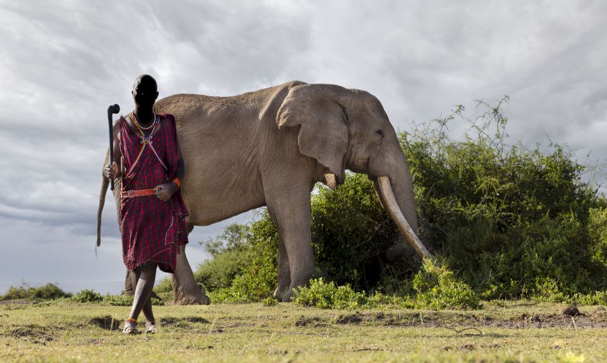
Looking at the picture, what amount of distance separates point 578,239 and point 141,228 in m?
7.99

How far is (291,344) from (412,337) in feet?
4.18

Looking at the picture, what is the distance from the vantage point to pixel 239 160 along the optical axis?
10.1m

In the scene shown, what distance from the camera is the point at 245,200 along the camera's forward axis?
10312mm

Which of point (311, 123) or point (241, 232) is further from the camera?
point (241, 232)

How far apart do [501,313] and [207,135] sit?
219 inches

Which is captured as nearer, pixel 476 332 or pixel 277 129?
pixel 476 332

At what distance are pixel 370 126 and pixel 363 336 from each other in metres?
5.72

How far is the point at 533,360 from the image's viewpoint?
3.11 metres

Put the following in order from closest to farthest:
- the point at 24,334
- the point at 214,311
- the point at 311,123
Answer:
the point at 24,334, the point at 214,311, the point at 311,123

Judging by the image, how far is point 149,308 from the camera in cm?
556

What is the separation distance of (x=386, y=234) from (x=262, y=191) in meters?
2.79

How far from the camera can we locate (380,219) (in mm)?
11562

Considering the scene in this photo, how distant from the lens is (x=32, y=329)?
560 centimetres

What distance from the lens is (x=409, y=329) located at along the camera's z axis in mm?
5629

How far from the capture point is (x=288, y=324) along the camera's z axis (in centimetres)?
613

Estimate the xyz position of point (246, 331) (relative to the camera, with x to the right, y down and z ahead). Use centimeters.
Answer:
(-56, 147, 563)

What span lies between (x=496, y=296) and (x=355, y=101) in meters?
4.12

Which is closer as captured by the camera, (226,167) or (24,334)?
(24,334)

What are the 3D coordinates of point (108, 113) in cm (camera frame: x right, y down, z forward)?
(-203, -71, 595)

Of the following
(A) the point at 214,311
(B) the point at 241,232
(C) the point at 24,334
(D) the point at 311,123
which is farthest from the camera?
(B) the point at 241,232

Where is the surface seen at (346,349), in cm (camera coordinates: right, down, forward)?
(31, 119, 406)

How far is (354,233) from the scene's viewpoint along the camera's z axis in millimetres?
11406
